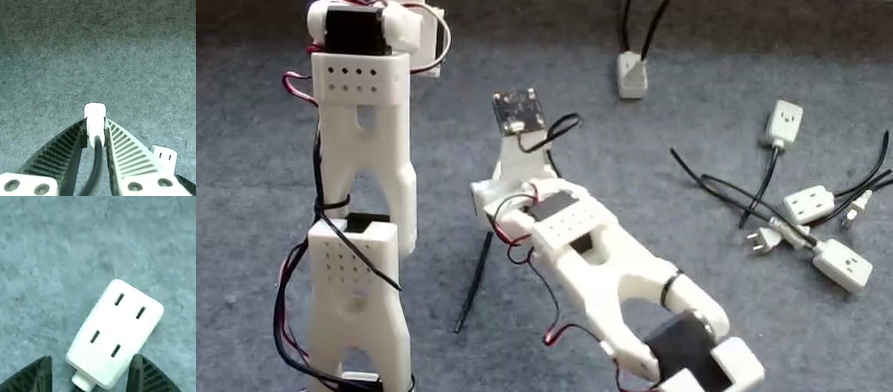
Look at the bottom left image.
Q1. From this vantage point, how far off is the white outlet block at 116,332?
[1] 13.1cm
[2] 6.1cm
A1. 1

Q2. How about the white outlet block at 116,332, does it exceed 1cm across?
[1] Yes
[2] No
A2. 1

Q3. Next: overall length of the white outlet block at 116,332.
[1] 20.9cm
[2] 10.8cm
[3] 5.6cm
A3. 3

